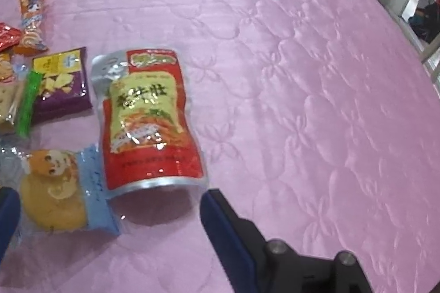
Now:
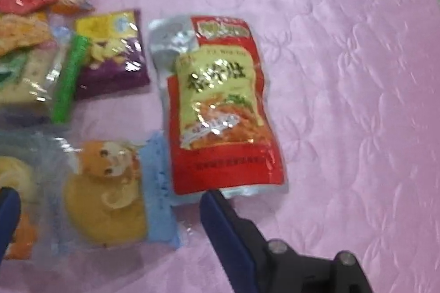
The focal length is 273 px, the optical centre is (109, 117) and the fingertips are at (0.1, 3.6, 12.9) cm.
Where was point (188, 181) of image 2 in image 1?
[117, 177]
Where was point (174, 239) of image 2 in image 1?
[112, 226]
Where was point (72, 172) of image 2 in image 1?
[25, 173]
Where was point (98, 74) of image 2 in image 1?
[50, 102]
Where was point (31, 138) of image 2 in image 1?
out of view
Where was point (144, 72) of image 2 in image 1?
[87, 98]
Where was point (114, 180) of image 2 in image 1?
[56, 178]
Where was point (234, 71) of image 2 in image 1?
[156, 91]
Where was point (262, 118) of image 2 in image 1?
[182, 126]
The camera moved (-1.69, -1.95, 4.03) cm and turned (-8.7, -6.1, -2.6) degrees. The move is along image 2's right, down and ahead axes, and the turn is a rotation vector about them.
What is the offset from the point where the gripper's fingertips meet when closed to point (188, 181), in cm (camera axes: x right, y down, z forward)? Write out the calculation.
Match in image 1: (117, 177)
Lens distortion: small
Without the rotation = (117, 177) rotated by (8.7, 6.1, 2.6) degrees = (144, 136)
Shift in y = 136 − 181 = -45 px
Pixels from centre = 136 − 117 = 19 px
Depth = (focal length × move down − pixels from centre × move ahead) ÷ shift = (273 × (-1.95) − 19 × 4.03) ÷ (-45) = (-532.35 − 76.57) ÷ (-45) = -608.92 ÷ (-45) = 13.5 cm
Right of the camera ≈ 4.1 cm
Down from the camera ≈ 3.3 cm
From the fingertips = (right, down, depth) − fingertips = (4.1, 3.3, 13.5) − (0.1, 3.6, 12.9) = (4.0, -0.3, 0.6) cm
Between the fingers? maybe
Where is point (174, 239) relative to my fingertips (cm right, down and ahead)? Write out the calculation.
Match in image 1: (112, 226)
Lens distortion: large, but it has little effect on this depth
Without the rotation = (112, 226) rotated by (8.7, 6.1, 2.6) degrees = (137, 181)
Shift in y = 181 − 239 = -58 px
Pixels from centre = 181 − 117 = 64 px
Depth = (focal length × move down − pixels from centre × move ahead) ÷ shift = (273 × (-1.95) − 64 × 4.03) ÷ (-58) = (-532.35 − 257.92) ÷ (-58) = -790.27 ÷ (-58) = 13.6 cm
Right of the camera ≈ 3.6 cm
Down from the camera ≈ 6.7 cm
From the fingertips = (right, down, depth) − fingertips = (3.6, 6.7, 13.6) − (0.1, 3.6, 12.9) = (3.5, 3.1, 0.7) cm
Between the fingers? no
